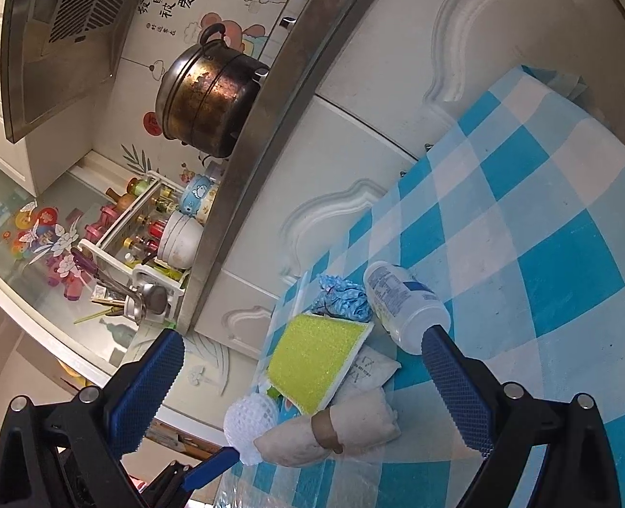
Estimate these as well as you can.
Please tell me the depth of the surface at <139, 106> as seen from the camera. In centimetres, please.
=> 89.9 centimetres from the camera.
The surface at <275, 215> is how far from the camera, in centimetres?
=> Around 47.8 centimetres.
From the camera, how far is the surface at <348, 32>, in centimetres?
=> About 25.7 centimetres from the camera.
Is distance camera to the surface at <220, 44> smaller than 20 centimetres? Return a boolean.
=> false
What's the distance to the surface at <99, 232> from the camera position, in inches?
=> About 28.7 inches from the camera.
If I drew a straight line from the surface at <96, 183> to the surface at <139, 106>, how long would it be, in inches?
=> Just about 16.7 inches.
